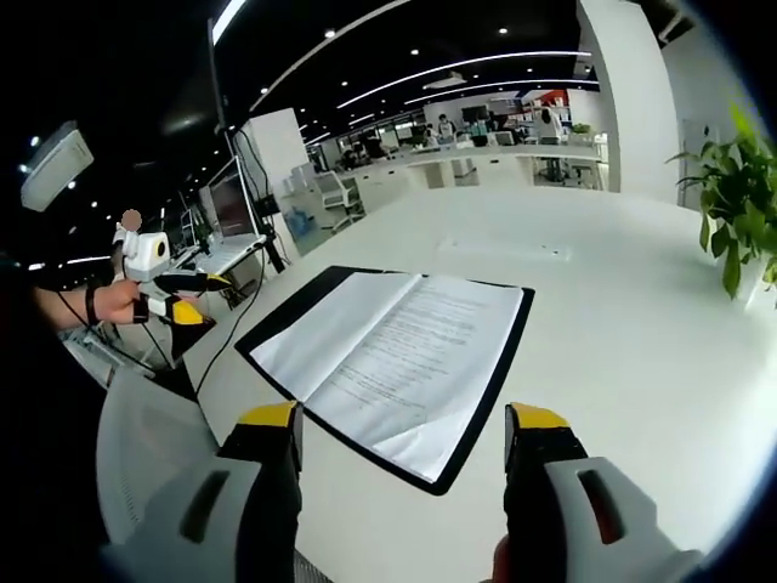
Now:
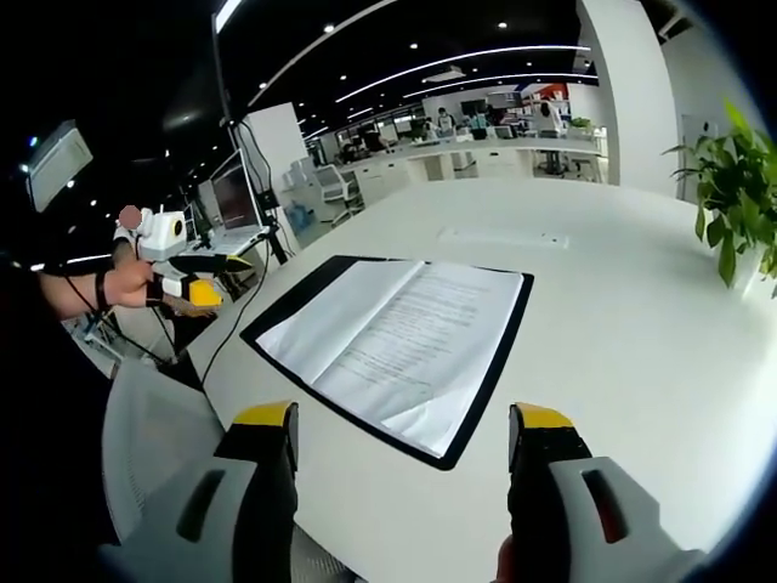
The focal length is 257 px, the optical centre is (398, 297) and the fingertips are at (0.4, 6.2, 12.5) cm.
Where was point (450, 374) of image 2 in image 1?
[445, 396]
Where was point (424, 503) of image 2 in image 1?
[416, 527]
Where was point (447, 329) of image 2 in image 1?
[443, 348]
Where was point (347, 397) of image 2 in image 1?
[340, 417]
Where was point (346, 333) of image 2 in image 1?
[340, 349]
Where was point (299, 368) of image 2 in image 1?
[291, 385]
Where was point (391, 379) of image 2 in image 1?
[384, 400]
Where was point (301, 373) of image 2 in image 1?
[294, 390]
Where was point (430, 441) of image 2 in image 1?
[422, 466]
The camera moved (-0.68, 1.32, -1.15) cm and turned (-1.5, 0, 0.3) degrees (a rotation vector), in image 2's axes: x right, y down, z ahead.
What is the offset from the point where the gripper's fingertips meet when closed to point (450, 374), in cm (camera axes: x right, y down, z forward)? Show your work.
In image 1: (445, 396)
Lens distortion: too large to triangulate
Depth ≈ 26.3 cm
Right of the camera ≈ 5.5 cm
Down from the camera ≈ 8.3 cm
From the fingertips = (right, down, depth) − fingertips = (5.5, 8.3, 26.3) − (0.4, 6.2, 12.5) = (5.1, 2.1, 13.8) cm
If I closed now, would that point be between the fingertips? no
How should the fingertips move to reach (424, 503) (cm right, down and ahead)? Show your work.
In image 1: (416, 527)
Lens distortion: too large to triangulate
Depth ≈ 16.7 cm
Right of the camera ≈ 2.2 cm
Down from the camera ≈ 17.7 cm
From the fingertips = (right, down, depth) − fingertips = (2.2, 17.7, 16.7) − (0.4, 6.2, 12.5) = (1.8, 11.5, 4.2) cm
If I closed now, would that point be between the fingertips? no
